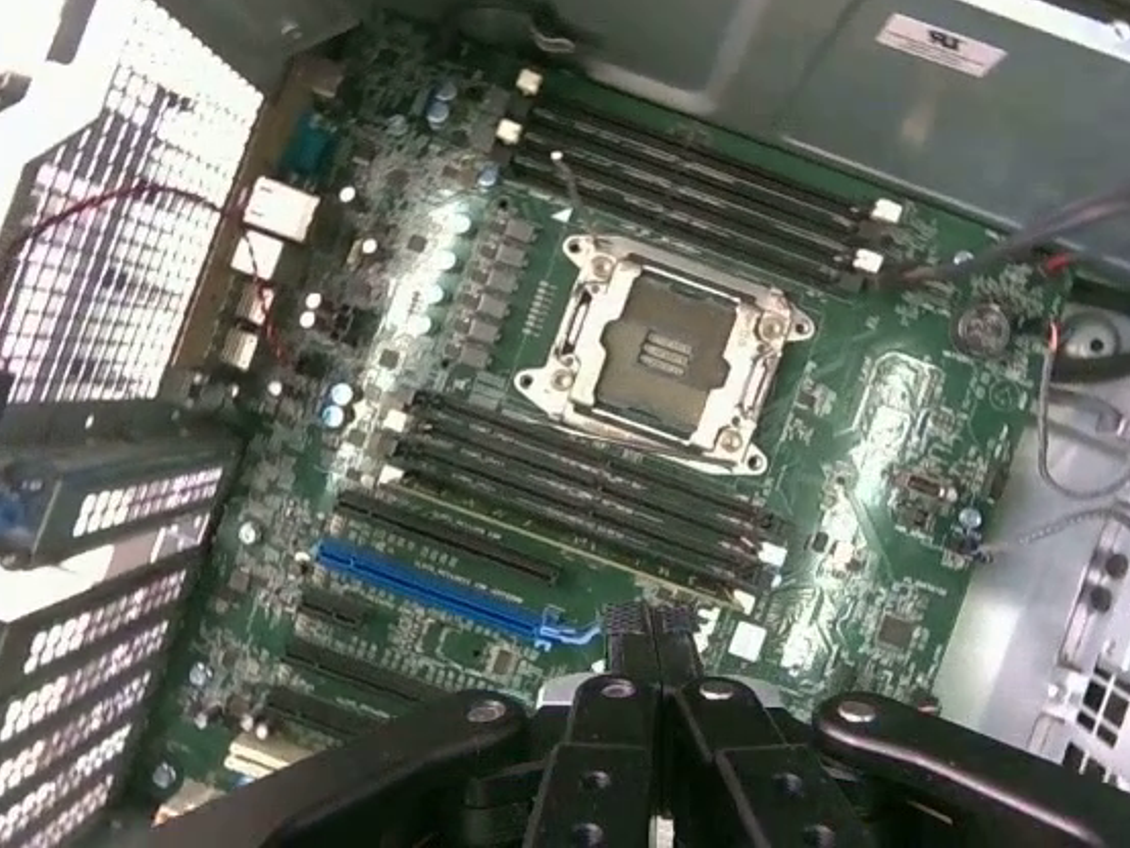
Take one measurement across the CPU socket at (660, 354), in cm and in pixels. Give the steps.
Real size: about 8.4 cm
Edge pixels: (561, 321), (768, 391)
Size in the image = sqrt((768 - 561)^2 + (391 - 321)^2) = 219 px
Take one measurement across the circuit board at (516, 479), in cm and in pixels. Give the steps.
Real size: about 29.2 cm
Edge pixels: (240, 399), (956, 607)
Size in the image = sqrt((956 - 240)^2 + (607 - 399)^2) = 746 px
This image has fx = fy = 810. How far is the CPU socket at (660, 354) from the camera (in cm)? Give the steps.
Distance from the camera = focal length * real size / size in the image = 810 * 8.4 / 219 = 31.1 cm
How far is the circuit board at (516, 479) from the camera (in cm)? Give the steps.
Distance from the camera = focal length * real size / size in the image = 810 * 29.2 / 746 = 31.7 cm
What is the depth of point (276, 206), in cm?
28.6
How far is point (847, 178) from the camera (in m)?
0.316
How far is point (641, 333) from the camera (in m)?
0.312
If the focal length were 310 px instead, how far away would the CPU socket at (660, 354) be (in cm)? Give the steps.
Distance from the camera = focal length * real size / size in the image = 310 * 8.4 / 219 = 11.9 cm
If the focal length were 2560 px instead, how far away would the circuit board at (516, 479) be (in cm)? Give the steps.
Distance from the camera = focal length * real size / size in the image = 2560 * 29.2 / 746 = 100.2 cm
